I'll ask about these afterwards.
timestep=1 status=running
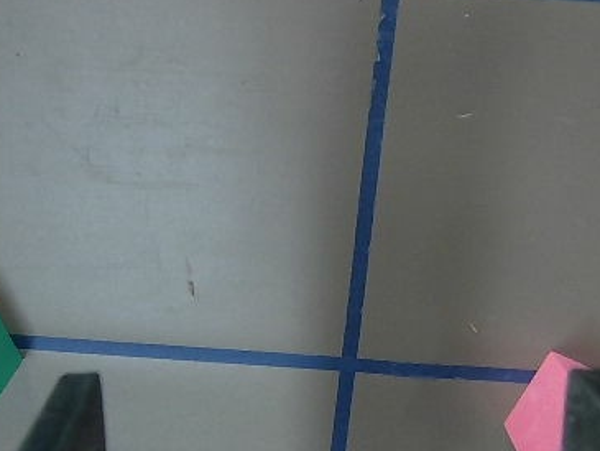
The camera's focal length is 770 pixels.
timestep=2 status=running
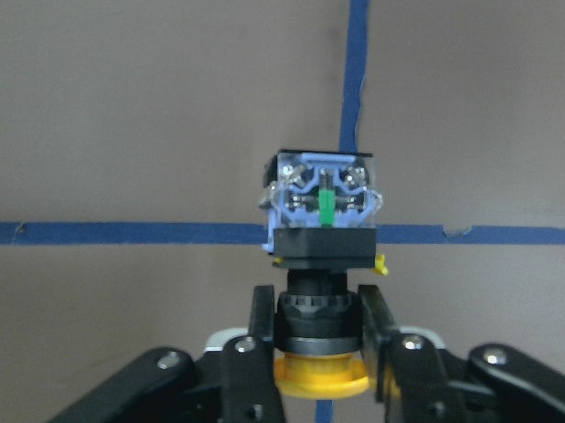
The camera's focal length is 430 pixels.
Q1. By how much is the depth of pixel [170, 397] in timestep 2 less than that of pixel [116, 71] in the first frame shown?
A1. 33.3cm

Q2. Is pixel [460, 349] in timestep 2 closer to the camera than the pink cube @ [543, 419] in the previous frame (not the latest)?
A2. yes

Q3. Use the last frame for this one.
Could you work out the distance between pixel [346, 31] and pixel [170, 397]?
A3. approx. 15.6cm

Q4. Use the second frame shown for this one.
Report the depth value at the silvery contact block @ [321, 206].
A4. approx. 13.3cm

